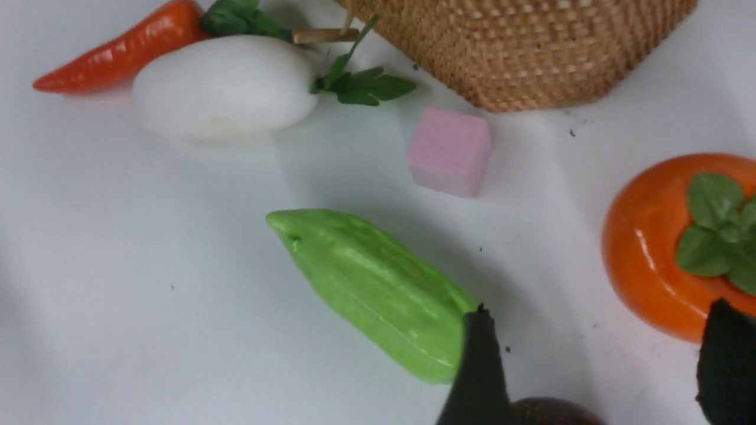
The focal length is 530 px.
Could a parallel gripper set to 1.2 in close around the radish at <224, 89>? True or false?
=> False
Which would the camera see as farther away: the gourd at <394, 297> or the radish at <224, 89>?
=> The radish
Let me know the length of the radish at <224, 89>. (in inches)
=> 4.5 in
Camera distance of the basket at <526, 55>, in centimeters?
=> 24.9 cm
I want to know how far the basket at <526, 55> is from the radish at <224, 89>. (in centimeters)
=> 16.2 cm
